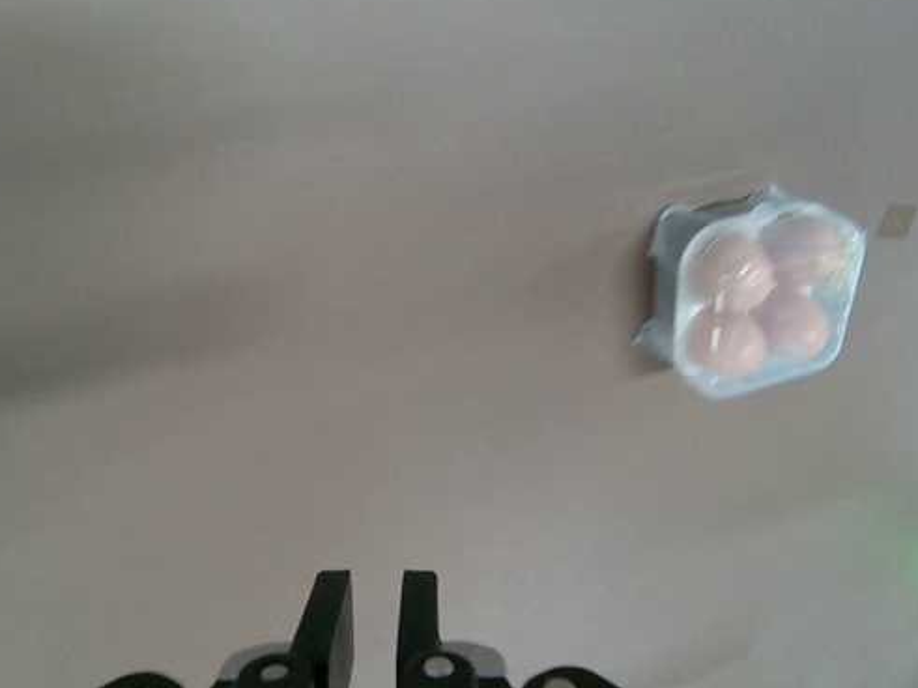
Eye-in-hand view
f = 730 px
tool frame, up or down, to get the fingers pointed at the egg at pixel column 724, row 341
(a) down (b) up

b

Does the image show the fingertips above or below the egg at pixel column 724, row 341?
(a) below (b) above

a

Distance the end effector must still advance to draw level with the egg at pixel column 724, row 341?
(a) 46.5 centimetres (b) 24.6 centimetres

b

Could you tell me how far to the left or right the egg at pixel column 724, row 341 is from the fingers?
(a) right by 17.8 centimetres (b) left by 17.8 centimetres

a

